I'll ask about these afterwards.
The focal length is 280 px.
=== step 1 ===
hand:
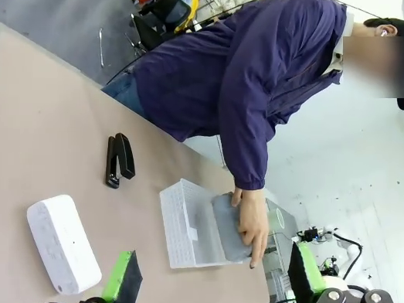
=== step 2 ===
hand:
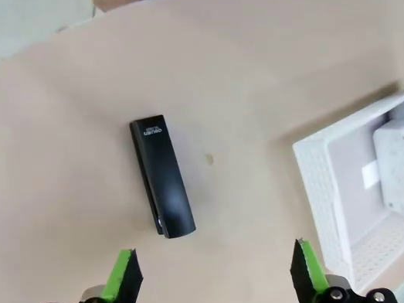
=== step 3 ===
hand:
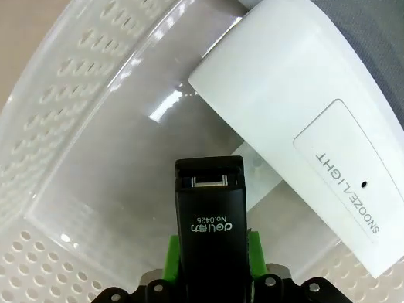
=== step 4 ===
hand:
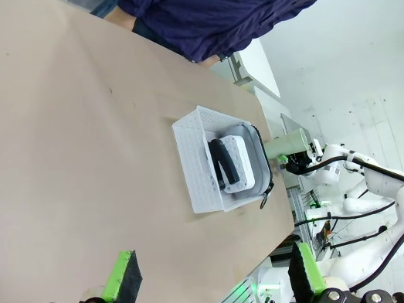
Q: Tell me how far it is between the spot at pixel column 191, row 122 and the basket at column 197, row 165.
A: Roughly 0.3 feet.
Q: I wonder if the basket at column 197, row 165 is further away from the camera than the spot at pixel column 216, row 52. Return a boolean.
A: False
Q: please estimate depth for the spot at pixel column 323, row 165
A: It's 3.6 feet away.
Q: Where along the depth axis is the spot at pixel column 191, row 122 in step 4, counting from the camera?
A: 1.8 feet from the camera.
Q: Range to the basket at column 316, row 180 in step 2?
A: Roughly 1.0 feet.
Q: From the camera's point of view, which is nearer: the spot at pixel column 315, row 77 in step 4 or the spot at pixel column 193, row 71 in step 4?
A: The spot at pixel column 193, row 71 in step 4 is nearer.
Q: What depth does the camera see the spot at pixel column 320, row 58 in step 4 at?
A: Roughly 10.3 feet.
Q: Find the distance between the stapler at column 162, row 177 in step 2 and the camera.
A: Estimated at 0.8 feet.
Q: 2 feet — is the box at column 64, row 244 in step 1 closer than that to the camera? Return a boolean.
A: True
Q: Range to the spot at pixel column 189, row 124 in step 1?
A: I'd say 2.8 feet.
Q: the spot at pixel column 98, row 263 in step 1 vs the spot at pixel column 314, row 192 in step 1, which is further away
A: The spot at pixel column 314, row 192 in step 1, by depth.
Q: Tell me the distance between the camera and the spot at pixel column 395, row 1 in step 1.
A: 6.4 feet, roughly.
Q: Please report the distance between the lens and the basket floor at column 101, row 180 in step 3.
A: The depth is 0.5 feet.
